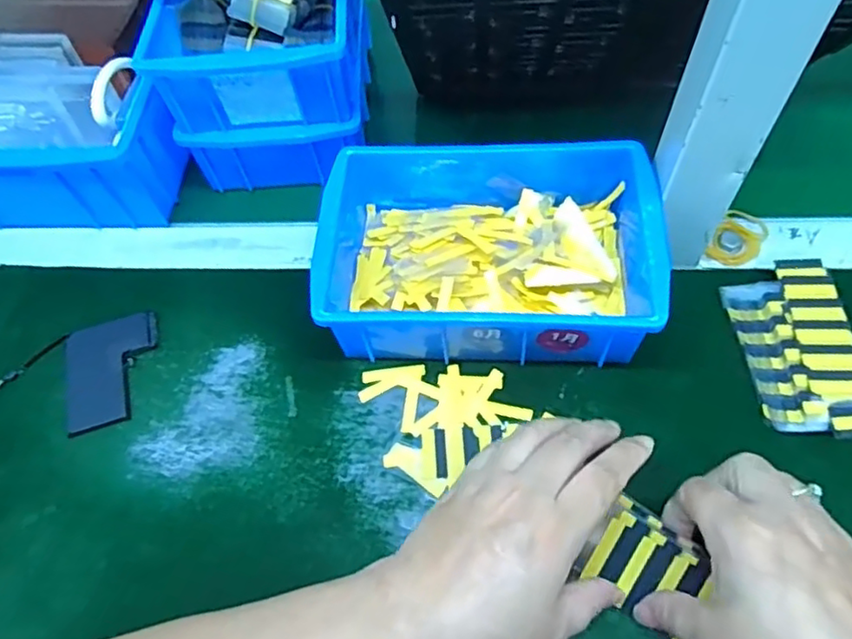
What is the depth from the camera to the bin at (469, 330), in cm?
39.8
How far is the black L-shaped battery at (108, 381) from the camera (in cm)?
40.3
